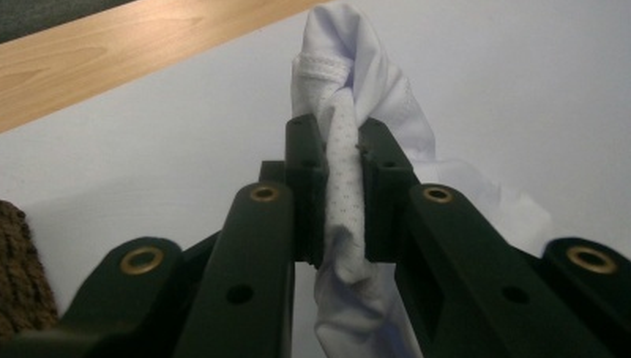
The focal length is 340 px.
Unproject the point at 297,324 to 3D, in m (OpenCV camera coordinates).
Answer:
(-0.010, 0.081, 0.191)

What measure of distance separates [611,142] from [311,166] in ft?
1.013

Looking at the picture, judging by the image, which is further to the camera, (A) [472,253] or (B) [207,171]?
(B) [207,171]

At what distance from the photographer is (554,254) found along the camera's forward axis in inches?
2.54

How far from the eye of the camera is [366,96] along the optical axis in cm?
11.4

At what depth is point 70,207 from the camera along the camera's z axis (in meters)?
0.200

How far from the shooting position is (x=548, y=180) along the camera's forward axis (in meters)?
0.253

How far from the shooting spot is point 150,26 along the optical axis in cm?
29.0

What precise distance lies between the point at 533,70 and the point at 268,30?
0.761 feet

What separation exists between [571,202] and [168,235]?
0.909 ft

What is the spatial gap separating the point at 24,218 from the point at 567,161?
0.368 metres

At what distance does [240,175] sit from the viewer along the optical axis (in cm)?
22.3

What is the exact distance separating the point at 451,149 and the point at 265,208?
0.212m

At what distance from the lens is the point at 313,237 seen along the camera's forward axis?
8.8 cm

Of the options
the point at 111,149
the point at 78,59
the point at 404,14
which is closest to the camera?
the point at 111,149

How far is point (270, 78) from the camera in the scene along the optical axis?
259mm

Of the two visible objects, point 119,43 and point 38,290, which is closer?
point 38,290

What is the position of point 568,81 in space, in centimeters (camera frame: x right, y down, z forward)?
(22.2, -8.6, 30.1)

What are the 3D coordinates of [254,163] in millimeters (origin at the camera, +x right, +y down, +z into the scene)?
(-41, -11, 228)

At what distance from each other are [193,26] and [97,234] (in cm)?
19.7

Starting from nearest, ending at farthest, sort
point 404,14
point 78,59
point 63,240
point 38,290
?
point 38,290
point 63,240
point 78,59
point 404,14

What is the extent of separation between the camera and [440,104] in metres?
0.270

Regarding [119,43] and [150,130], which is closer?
[150,130]
